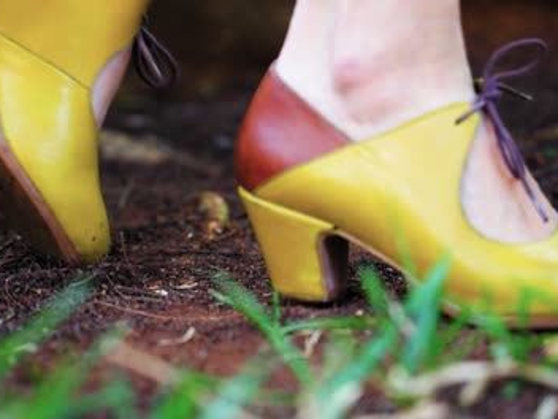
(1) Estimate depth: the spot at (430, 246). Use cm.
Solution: Around 81.4 centimetres.
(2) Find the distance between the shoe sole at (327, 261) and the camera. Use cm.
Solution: 84.8 centimetres.
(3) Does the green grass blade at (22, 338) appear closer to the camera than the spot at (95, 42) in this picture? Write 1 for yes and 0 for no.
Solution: 1
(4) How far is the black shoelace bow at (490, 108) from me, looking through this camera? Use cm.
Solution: Approximately 84.1 centimetres.
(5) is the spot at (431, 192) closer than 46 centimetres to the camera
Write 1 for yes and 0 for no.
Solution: 0
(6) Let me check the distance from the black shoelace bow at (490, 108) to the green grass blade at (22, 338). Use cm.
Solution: ~26.9 centimetres
